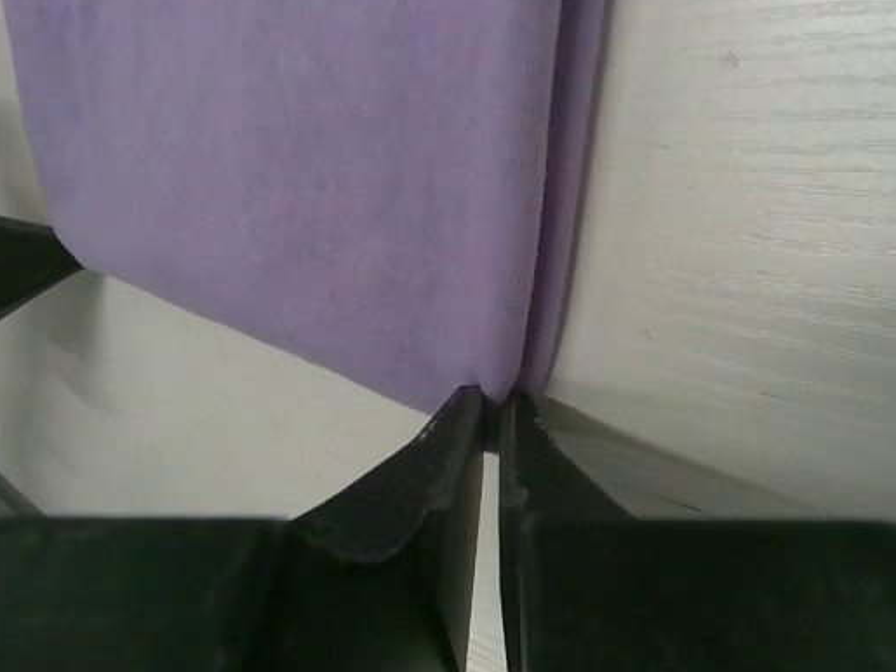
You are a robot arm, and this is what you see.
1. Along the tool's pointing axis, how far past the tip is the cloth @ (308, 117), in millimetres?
71 millimeters.
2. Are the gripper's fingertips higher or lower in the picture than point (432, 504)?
Higher.
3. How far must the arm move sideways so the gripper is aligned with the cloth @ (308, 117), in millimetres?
Left 48 millimeters.
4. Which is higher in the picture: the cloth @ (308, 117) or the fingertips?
The cloth @ (308, 117).
